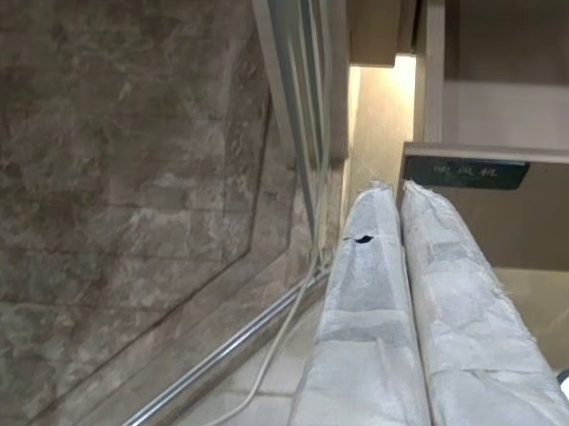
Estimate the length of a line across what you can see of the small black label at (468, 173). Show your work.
Real size ≈ 9.1 cm
Endpoints: (403, 170), (524, 177)
Size in the image = √((524 − 403)² + (177 − 170)²) = 121 px
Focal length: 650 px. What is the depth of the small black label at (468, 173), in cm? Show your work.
Depth = focal length × real size ÷ size in the image = 650 × 9.1 ÷ 121 = 48.9 cm
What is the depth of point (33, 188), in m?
0.845
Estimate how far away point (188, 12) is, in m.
0.959
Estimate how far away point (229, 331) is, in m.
0.777
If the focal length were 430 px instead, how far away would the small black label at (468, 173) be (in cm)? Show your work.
Depth = focal length × real size ÷ size in the image = 430 × 9.1 ÷ 121 = 32.3 cm
